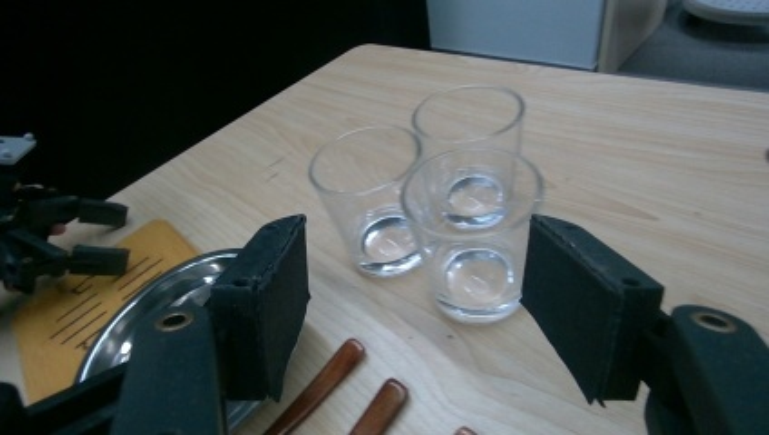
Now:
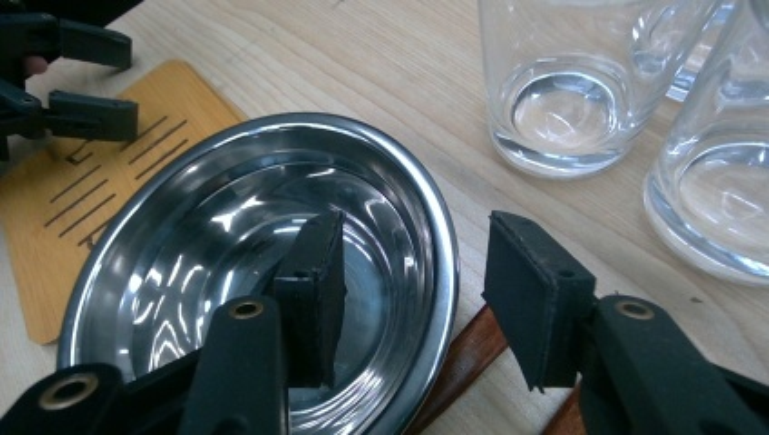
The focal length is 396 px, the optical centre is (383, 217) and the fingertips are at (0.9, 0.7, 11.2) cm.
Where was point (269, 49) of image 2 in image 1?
[222, 210]
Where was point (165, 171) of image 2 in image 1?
[144, 290]
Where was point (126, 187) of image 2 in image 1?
[114, 305]
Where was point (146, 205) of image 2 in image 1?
[129, 313]
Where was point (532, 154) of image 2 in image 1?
[374, 265]
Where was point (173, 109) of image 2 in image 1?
[153, 252]
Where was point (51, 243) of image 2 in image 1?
[54, 349]
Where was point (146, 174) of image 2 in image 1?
[130, 296]
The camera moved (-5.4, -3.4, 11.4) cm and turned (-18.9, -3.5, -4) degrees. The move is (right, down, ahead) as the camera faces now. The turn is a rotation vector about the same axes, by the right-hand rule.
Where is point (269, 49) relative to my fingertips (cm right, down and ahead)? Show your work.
Match in image 1: (222, 210)
Lens distortion: small
With the camera's turn undone = (222, 210) rotated by (18.9, 3.5, 4) degrees = (246, 64)
Shift in x = 246 - 269 = -23 px
Pixels from centre = 246 - 383 = -137 px
Depth = (focal length * move right - pixels from centre * move ahead) / shift = (396 * (-5.4) - (-137) * 11.4) / (-23) = (-2138.4 - (-1561.8)) / (-23) = -576.6 / (-23) = 25.1 cm
Right of the camera = (x - centre x) * depth / focal length = (269 - 383) * 25.1 / 396 = -7.2 cm
Down from the camera = (y - centre y) * depth / focal length = (49 - 217) * 25.1 / 396 = -10.6 cm
Offset = (right, down, depth) - fingertips = (-7.2, -10.6, 25.1) - (0.9, 0.7, 11.2) = (-8.1, -11.3, 13.9) cm
Is that point where the fingertips would close? no
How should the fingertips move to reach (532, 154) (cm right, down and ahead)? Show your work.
Match in image 1: (374, 265)
Lens distortion: small
With the camera's turn undone = (374, 265) rotated by (18.9, 3.5, 4) degrees = (400, 133)
Shift in x = 400 - 532 = -132 px
Pixels from centre = 400 - 383 = 17 px
Depth = (focal length * move right - pixels from centre * move ahead) / shift = (396 * (-5.4) - 17 * 11.4) / (-132) = (-2138.4 - 193.8) / (-132) = -2332.2 / (-132) = 17.7 cm
Right of the camera = (x - centre x) * depth / focal length = (532 - 383) * 17.7 / 396 = 6.7 cm
Down from the camera = (y - centre y) * depth / focal length = (154 - 217) * 17.7 / 396 = -2.8 cm
Offset = (right, down, depth) - fingertips = (6.7, -2.8, 17.7) - (0.9, 0.7, 11.2) = (5.8, -3.5, 6.5) cm
Is that point where the fingertips would close? no
